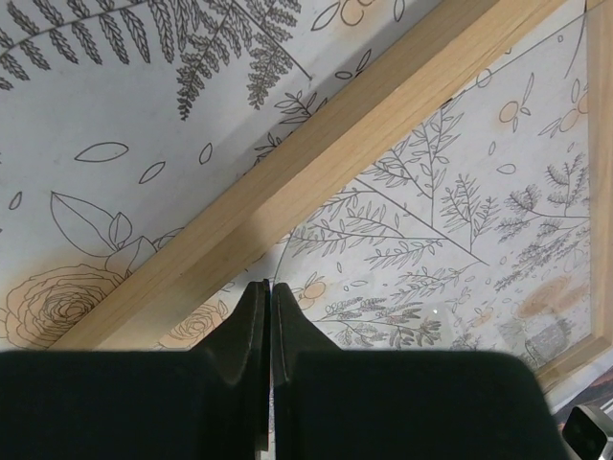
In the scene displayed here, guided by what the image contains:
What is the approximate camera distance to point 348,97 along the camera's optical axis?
0.381ft

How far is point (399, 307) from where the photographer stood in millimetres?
210

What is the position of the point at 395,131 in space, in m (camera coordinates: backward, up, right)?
(-0.120, 0.028, 0.025)

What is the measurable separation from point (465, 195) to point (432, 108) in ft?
0.207

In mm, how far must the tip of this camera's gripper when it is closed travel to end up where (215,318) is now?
27

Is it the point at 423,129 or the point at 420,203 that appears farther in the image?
the point at 420,203

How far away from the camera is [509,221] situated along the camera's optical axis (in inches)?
7.91

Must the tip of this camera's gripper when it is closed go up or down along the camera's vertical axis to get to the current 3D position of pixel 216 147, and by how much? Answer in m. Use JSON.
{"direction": "up", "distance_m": 0.043}

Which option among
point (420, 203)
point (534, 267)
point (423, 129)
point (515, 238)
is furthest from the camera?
point (534, 267)

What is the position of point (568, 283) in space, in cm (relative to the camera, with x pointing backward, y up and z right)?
(-28.5, -3.6, 17.4)

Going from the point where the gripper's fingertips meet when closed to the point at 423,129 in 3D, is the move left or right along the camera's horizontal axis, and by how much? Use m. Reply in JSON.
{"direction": "right", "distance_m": 0.052}

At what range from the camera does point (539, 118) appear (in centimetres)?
16.2

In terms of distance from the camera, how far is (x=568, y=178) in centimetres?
19.8

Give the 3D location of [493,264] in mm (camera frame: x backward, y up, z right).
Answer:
(-222, -18, 98)

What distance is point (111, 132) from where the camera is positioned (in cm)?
9.6

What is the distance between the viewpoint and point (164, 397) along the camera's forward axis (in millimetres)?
30

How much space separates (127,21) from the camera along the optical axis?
3.30 inches

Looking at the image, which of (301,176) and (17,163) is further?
(301,176)

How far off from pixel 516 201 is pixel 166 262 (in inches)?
6.13

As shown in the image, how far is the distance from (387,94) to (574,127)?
0.107 m

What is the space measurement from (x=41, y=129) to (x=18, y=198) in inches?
0.78

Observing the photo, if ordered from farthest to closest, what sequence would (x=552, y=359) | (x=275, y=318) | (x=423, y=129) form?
(x=552, y=359), (x=423, y=129), (x=275, y=318)

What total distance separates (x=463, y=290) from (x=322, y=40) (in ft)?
0.548

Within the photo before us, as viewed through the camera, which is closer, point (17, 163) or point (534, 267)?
point (17, 163)

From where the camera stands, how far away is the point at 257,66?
0.102 metres

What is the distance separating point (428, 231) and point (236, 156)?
0.098 metres

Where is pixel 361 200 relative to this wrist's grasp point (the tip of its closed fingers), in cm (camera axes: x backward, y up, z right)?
(0.0, 3.1, 3.2)
